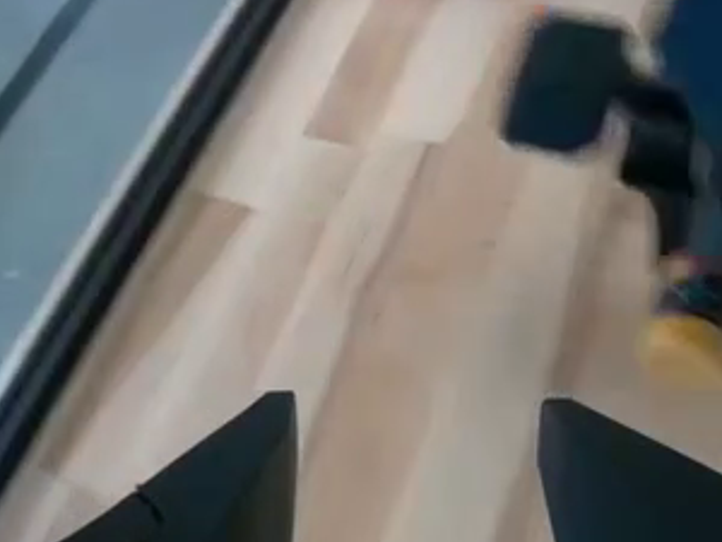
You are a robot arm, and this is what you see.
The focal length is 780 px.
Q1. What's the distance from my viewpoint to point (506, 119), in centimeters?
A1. Point (506, 119) sits about 27.5 cm away.

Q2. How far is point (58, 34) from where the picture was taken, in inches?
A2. Estimated at 71.8 in.

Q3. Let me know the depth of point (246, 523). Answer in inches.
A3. Approximately 3.0 in.

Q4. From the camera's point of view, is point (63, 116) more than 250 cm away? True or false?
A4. False

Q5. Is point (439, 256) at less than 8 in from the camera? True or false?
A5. False

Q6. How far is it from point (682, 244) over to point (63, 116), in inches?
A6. Roughly 63.6 in.

